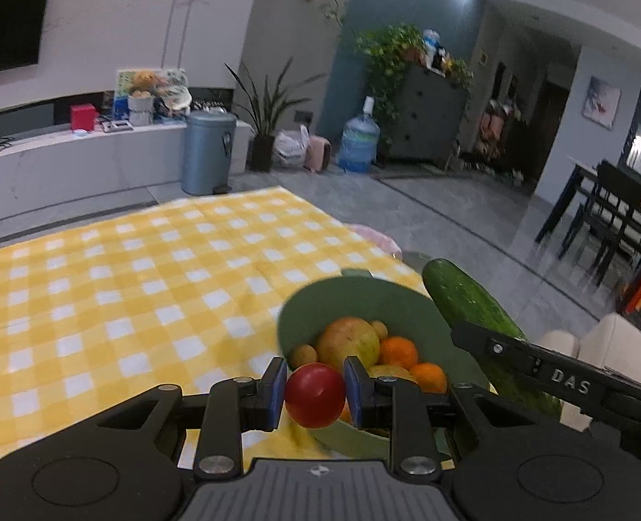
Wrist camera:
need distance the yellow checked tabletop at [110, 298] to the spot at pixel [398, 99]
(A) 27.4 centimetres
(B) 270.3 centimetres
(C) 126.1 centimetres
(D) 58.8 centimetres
(B)
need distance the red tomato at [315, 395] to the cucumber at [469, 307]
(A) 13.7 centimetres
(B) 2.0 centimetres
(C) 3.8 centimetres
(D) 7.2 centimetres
(A)
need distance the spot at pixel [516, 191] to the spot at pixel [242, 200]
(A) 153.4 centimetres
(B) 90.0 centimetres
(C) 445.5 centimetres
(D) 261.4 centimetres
(C)
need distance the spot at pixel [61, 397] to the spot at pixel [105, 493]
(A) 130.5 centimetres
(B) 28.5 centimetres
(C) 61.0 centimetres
(B)
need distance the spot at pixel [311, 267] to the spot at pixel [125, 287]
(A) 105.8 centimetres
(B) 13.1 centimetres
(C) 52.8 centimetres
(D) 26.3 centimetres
(D)
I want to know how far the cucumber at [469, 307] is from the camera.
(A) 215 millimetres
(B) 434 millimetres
(A)
